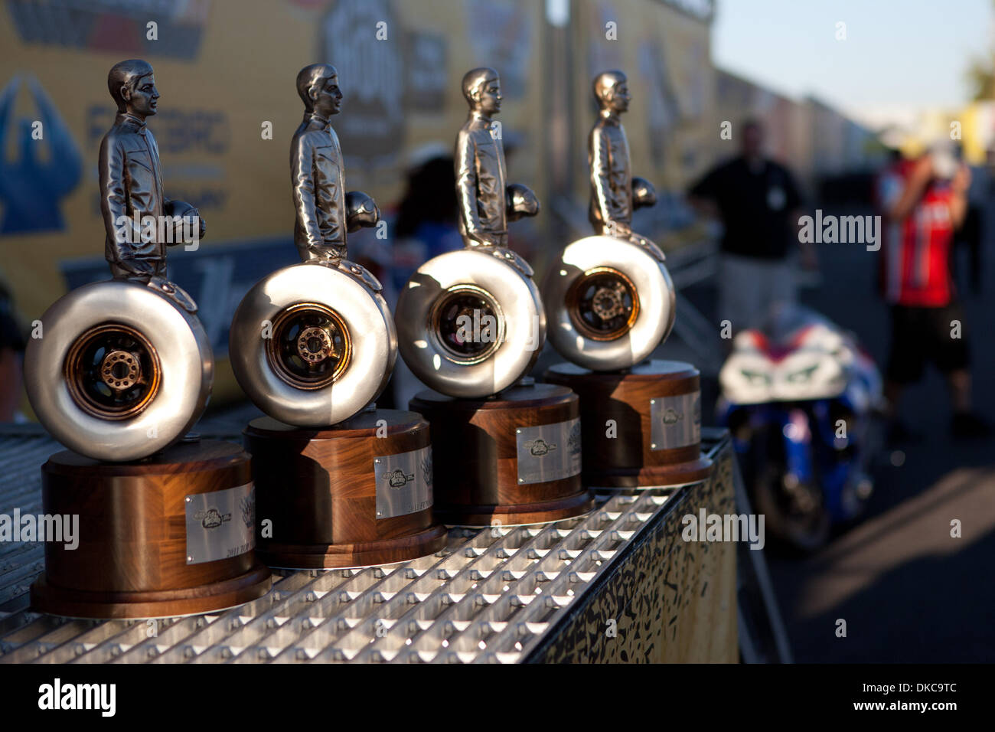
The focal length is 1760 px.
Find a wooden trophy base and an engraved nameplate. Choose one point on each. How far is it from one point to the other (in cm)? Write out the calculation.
Wooden trophy base: at (150, 534), depth ≈ 141.7 cm
Engraved nameplate: at (220, 524), depth ≈ 144.3 cm
Gap across the image ≈ 5.2 cm
Depth gap = 144.3 - 141.7 = 2.6 cm
Straight-line distance = sqrt(gap across the image^2 + depth gap^2) = sqrt(5.2^2 + 2.6^2) = 5.8 cm
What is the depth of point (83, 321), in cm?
141.7
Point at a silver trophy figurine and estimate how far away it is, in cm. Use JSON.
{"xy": [132, 317], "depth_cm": 142.0}
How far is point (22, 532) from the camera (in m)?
1.660
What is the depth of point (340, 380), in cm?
153.6
